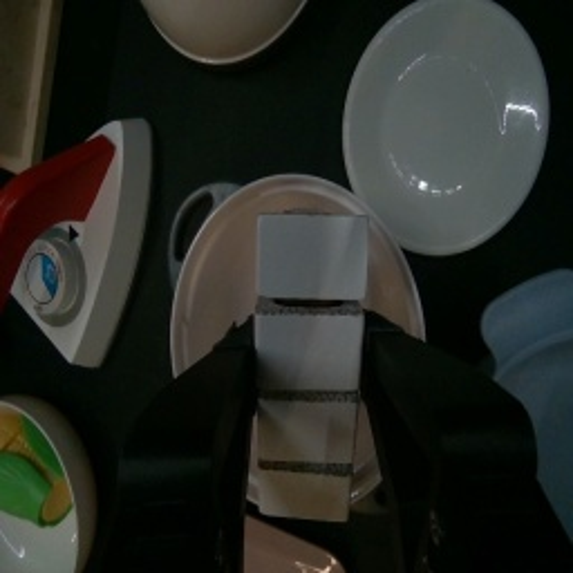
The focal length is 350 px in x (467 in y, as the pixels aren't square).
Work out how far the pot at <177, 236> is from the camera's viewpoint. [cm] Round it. 18cm
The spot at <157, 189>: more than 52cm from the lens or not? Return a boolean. false
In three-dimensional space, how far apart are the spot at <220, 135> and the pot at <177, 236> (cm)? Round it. 7cm
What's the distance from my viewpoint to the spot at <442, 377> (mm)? 87mm
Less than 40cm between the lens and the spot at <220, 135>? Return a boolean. true
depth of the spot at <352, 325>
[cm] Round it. 11cm
